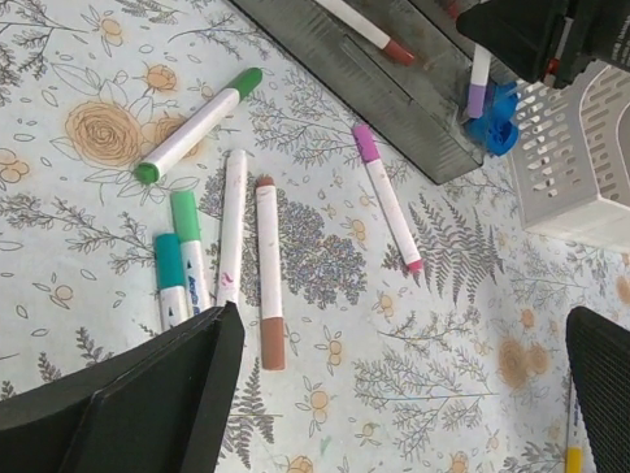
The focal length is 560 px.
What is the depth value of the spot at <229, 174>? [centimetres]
36.2 centimetres
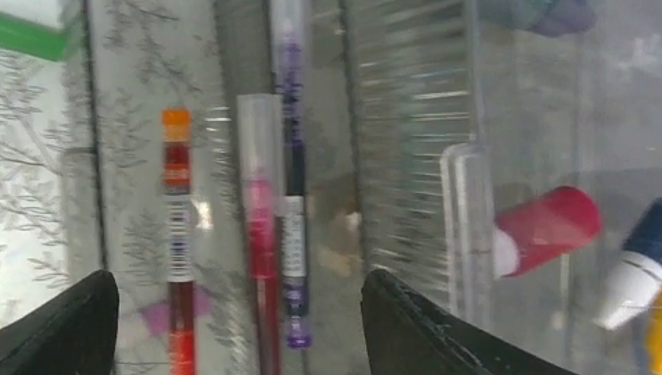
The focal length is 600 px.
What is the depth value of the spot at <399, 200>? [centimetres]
16.3 centimetres
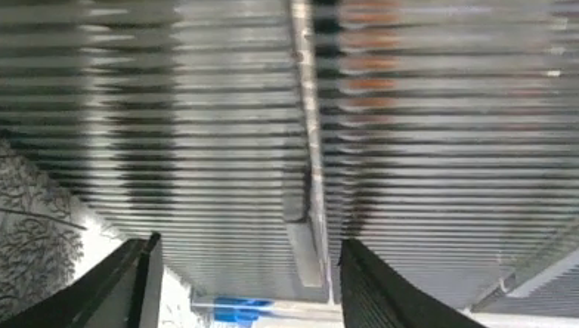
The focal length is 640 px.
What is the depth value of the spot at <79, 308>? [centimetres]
9.5 centimetres
